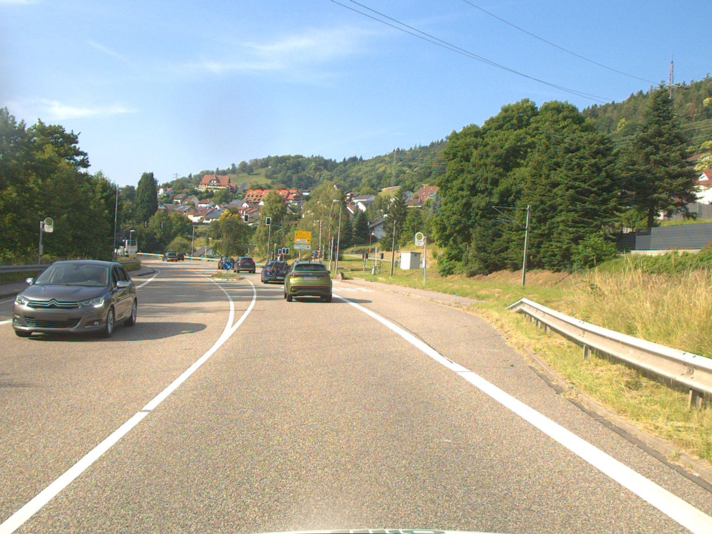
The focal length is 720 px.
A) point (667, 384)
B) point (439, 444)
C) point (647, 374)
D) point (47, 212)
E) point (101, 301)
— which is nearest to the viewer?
point (439, 444)

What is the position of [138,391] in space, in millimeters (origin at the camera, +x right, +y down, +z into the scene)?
(-2573, 1405, 8475)

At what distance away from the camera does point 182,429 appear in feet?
21.9

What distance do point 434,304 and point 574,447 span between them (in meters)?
21.2

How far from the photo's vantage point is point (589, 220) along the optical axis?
214ft

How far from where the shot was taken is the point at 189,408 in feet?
25.2

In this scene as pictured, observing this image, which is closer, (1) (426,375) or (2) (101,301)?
(1) (426,375)

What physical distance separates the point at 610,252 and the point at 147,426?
61.7 m

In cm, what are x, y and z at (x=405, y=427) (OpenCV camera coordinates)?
(46, 145, 683)

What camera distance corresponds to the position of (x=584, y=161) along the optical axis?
66.2 meters

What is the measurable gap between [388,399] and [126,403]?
9.48ft

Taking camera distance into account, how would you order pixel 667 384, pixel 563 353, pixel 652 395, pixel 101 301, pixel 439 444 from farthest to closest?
pixel 101 301 → pixel 563 353 → pixel 667 384 → pixel 652 395 → pixel 439 444

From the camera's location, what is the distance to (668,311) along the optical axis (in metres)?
14.5

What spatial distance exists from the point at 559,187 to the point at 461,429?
2585 inches

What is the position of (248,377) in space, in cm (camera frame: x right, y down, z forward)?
(-145, 141, 968)

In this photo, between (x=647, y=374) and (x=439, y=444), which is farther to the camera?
(x=647, y=374)

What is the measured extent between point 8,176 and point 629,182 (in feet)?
179

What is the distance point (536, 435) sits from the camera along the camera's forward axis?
260 inches

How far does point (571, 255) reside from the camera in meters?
65.8

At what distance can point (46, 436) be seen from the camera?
248 inches

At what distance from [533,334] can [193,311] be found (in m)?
11.3

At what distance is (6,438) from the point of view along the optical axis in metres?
6.14
